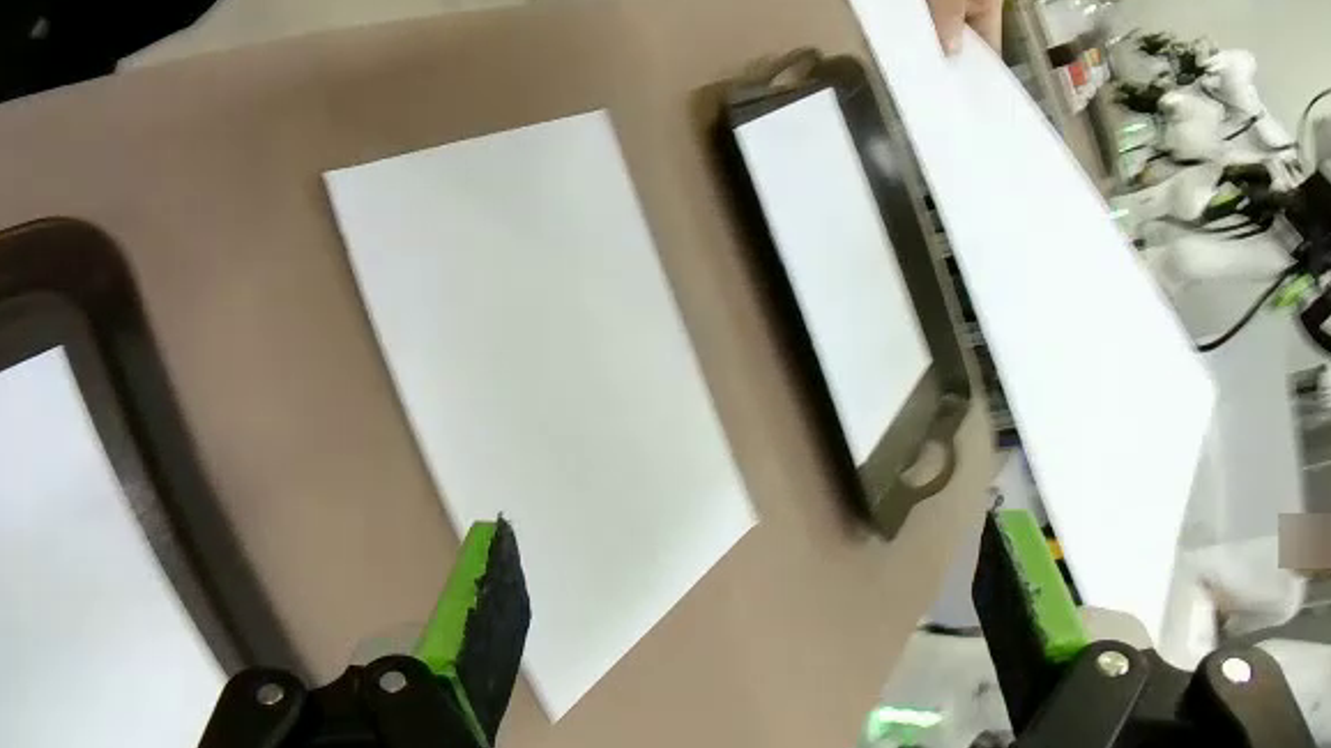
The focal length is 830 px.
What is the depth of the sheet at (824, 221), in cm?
75.4
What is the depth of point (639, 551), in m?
0.46
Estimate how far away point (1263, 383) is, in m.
1.98
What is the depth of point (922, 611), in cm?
73.3
